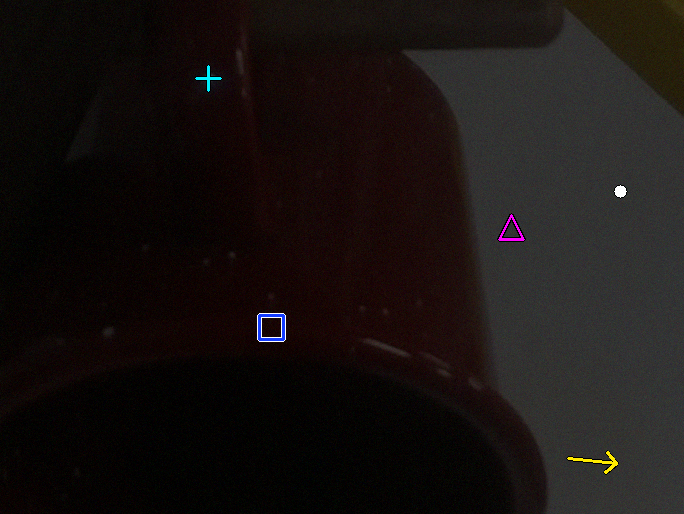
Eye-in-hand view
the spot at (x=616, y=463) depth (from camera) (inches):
14
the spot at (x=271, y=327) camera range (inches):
6
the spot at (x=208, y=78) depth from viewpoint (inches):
6
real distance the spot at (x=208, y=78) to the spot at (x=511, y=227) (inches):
10
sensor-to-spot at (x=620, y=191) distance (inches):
17
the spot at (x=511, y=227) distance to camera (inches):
15
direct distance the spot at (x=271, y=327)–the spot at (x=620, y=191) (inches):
12
